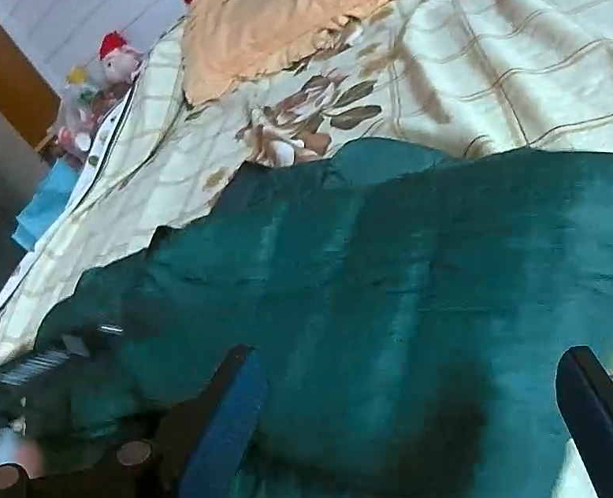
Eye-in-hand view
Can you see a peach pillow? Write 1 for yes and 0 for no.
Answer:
1
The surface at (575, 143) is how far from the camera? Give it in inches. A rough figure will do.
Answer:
11
